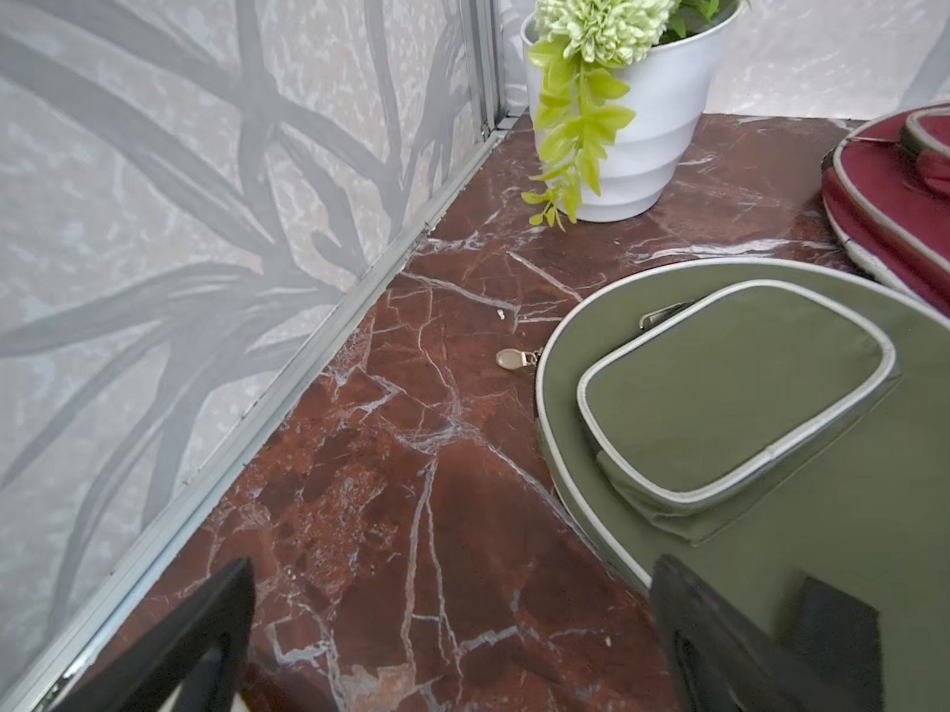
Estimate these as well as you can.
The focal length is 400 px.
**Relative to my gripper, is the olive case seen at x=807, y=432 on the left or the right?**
I'd say right.

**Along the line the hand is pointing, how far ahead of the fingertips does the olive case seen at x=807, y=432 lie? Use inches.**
Estimated 3.1 in.

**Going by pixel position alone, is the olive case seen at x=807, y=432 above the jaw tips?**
Yes.

